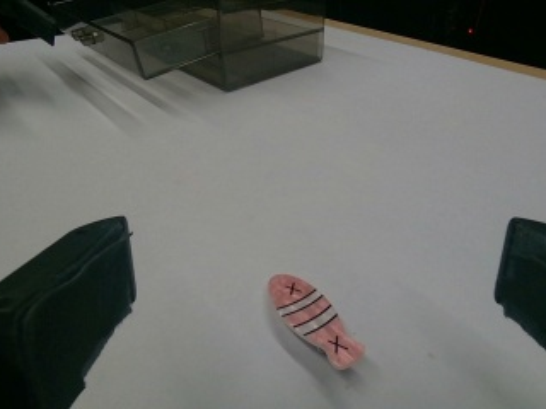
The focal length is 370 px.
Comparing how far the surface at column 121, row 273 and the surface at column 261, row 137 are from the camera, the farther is the surface at column 261, row 137.
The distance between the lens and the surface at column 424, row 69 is 40.2 centimeters.
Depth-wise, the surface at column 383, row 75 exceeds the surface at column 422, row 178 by 14.8 centimeters.
